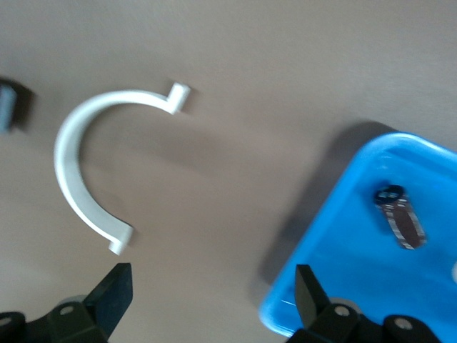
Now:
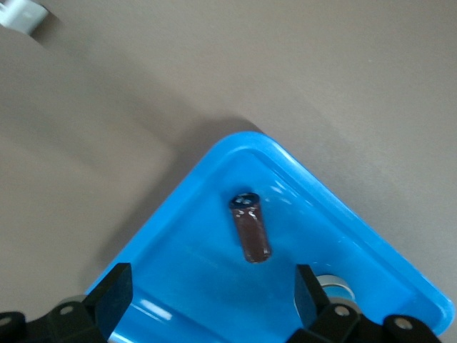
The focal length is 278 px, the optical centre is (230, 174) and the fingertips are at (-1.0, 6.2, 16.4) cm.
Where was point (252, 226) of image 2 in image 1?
[404, 216]
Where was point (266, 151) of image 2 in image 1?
[405, 145]
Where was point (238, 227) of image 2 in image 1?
[389, 220]
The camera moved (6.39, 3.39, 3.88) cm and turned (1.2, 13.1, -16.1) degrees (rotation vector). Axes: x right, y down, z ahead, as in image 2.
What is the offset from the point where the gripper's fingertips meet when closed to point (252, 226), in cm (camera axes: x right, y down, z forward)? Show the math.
Match in image 1: (404, 216)
Lens distortion: small
Without the rotation = (404, 216) rotated by (-1.2, -13.1, 16.1) degrees = (310, 251)
Disparity in x = 310 - 252 = 58 px
Pixels from centre = 310 - 230 = 80 px
Depth = (focal length * move right - pixels from centre * move ahead) / disparity = (278 * 6.39 - 80 * 3.88) / 58 = (1776.42 - 310.4) / 58 = 1466.02 / 58 = 25.3 cm
Right of the camera = (x - centre x) * depth / focal length = (252 - 230) * 25.3 / 278 = 2.0 cm
Down from the camera = (y - centre y) * depth / focal length = (226 - 174) * 25.3 / 278 = 4.7 cm
Offset = (right, down, depth) - fingertips = (2.0, 4.7, 25.3) - (-1.0, 6.2, 16.4) = (3.0, -1.5, 8.9) cm
If I closed now, would that point be between the fingertips? no
